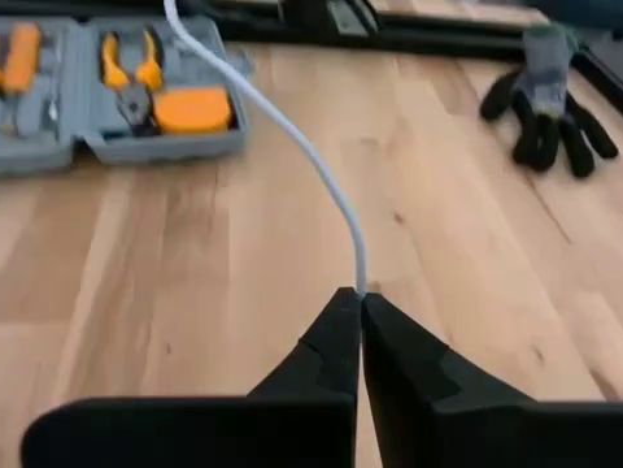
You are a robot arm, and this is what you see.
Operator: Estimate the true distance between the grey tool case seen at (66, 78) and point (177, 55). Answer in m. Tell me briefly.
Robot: Around 0.101 m, point to point.
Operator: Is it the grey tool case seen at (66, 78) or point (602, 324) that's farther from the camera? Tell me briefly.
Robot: the grey tool case seen at (66, 78)
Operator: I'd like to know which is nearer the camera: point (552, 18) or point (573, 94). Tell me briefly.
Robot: Point (573, 94), it seems.
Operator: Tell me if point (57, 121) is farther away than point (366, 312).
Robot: yes
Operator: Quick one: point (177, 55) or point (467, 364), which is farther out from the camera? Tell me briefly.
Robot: I'd go with point (177, 55).
